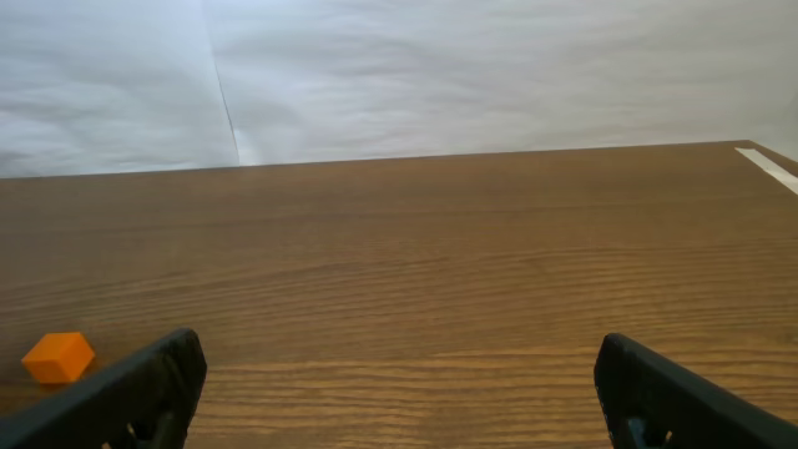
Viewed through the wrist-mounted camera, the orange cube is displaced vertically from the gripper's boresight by 15cm down.
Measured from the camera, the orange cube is 30cm away.
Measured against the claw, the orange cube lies left.
